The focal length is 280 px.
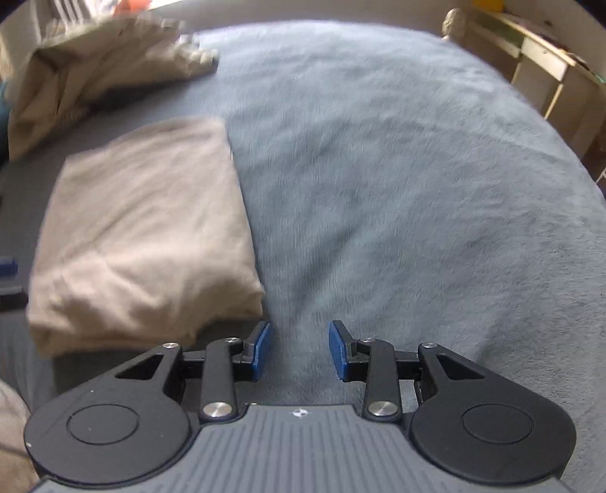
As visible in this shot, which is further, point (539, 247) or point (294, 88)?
point (294, 88)

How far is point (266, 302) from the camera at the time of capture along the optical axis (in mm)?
220

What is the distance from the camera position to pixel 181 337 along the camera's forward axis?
18.5 cm

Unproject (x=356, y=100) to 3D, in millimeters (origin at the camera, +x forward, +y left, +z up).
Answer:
(361, -82, 238)

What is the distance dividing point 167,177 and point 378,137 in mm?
247

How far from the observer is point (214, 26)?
920mm

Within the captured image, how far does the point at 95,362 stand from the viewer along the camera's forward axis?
19.2cm

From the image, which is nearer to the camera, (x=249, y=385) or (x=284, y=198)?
(x=249, y=385)

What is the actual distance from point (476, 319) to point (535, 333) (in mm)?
74

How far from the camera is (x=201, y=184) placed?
0.254 m

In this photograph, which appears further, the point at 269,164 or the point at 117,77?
the point at 117,77

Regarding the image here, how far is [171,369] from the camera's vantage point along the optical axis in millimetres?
69

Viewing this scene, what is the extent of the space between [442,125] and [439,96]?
107 millimetres

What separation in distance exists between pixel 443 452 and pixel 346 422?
0.023 m

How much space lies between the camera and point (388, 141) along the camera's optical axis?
1.020 ft

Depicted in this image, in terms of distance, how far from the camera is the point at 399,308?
21.2cm

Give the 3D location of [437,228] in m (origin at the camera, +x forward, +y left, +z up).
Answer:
(0.247, -0.130, 0.033)

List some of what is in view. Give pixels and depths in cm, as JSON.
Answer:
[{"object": "garment", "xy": [144, 234], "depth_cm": 22.2}]
